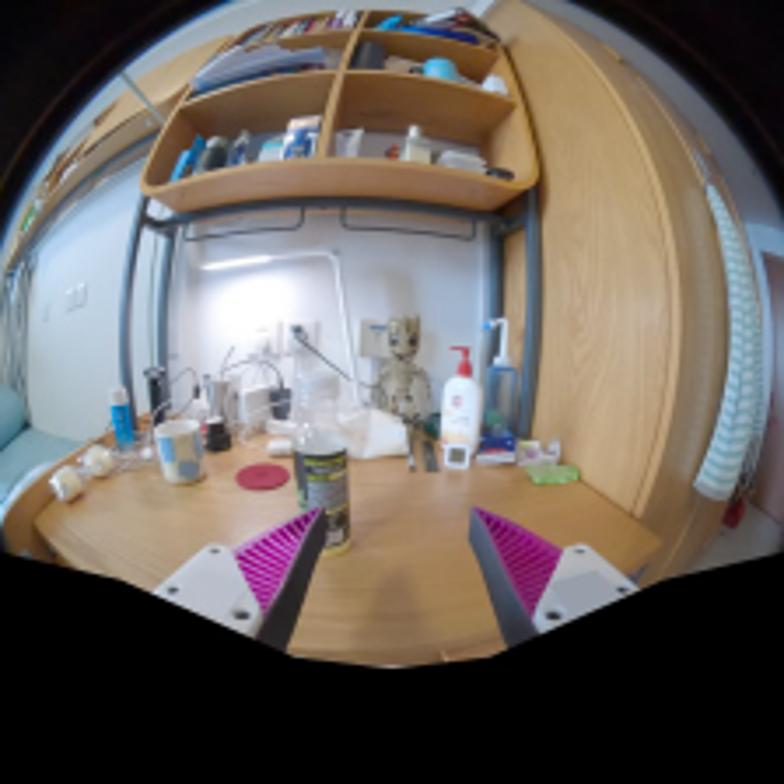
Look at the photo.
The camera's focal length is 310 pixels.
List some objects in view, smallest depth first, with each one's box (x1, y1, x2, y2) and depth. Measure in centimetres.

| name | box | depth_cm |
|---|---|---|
| clear plastic bottle | [294, 357, 350, 556] | 25.1 |
| white mug | [154, 420, 203, 483] | 36.1 |
| red round coaster | [234, 466, 290, 490] | 43.1 |
| clear plastic bottle | [402, 126, 430, 164] | 44.3 |
| green packet | [528, 466, 581, 483] | 44.9 |
| white pump bottle | [441, 346, 483, 455] | 53.2 |
| blue small box | [480, 434, 518, 452] | 55.4 |
| wooden groot figurine | [378, 318, 430, 424] | 63.5 |
| blue bottle | [483, 318, 518, 438] | 63.7 |

